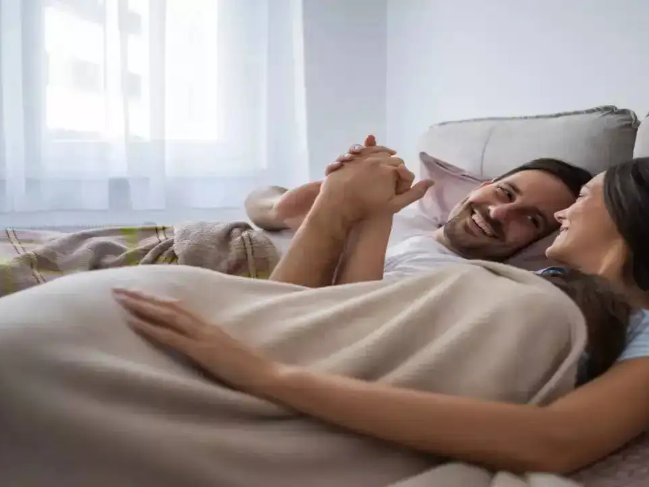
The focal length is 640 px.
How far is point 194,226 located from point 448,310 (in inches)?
29.1

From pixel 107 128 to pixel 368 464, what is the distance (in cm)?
200

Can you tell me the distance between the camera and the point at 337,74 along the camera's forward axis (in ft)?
8.74

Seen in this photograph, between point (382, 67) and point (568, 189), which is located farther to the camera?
point (382, 67)

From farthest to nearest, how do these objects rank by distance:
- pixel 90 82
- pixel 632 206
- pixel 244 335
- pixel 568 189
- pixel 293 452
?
pixel 90 82 > pixel 568 189 > pixel 632 206 > pixel 244 335 > pixel 293 452

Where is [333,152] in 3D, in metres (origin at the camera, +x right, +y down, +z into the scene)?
(0.04, -0.38, 2.69)

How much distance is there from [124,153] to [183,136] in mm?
231

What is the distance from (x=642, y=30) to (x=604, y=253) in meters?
0.77

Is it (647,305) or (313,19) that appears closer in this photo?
(647,305)

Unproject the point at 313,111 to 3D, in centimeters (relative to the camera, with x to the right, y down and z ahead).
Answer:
(-4, -54, 264)

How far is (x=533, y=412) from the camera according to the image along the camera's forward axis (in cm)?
66

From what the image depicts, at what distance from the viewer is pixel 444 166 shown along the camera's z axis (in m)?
1.60

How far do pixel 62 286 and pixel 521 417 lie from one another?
20.5 inches

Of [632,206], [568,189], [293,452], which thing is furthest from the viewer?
[568,189]

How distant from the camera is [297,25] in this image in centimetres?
261

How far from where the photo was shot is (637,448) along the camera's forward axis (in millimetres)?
728

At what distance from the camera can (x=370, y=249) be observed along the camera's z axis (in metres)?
1.22

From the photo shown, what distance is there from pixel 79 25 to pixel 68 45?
0.27ft

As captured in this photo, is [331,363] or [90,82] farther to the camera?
[90,82]

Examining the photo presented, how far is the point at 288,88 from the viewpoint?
2631mm

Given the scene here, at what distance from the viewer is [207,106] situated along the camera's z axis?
8.31 feet

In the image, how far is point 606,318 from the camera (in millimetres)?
787

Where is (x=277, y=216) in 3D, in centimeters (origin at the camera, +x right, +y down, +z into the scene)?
(-11, -7, 156)
